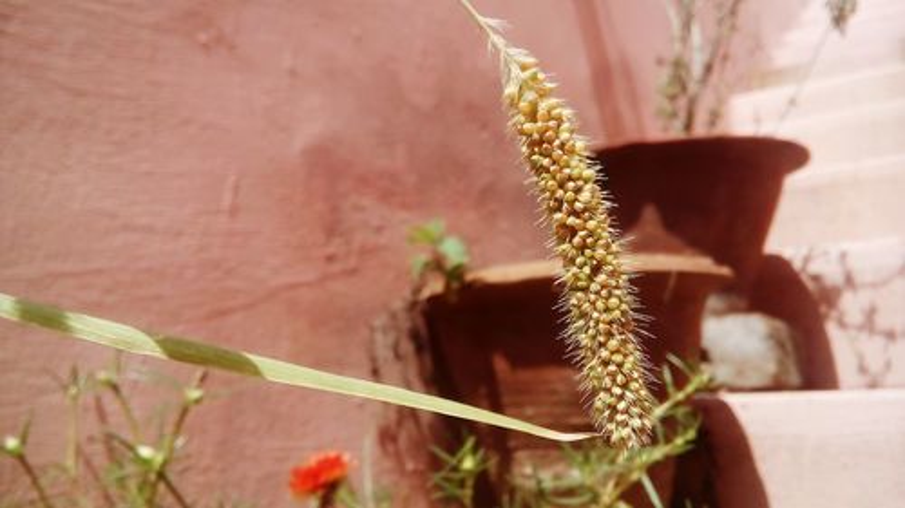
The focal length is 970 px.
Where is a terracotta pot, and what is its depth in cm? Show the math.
Location: (531, 353)
Opposite edges: (440, 382), (730, 277)
Size in the image = √((730 − 440)² + (382 − 277)²) = 308 px
Real size ≈ 27.0 cm
Distance = focal length × real size ÷ size in the image = 970 × 27.0 ÷ 308 = 85.0 cm
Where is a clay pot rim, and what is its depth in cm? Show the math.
Location: (552, 272)
Opposite edges: (422, 293), (730, 268)
Size in the image = √((730 − 422)² + (293 − 268)²) = 309 px
Real size ≈ 26.0 cm
Distance = focal length × real size ÷ size in the image = 970 × 26.0 ÷ 309 = 81.6 cm
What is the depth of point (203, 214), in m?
0.793
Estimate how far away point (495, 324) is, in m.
0.867
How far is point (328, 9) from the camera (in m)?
0.937
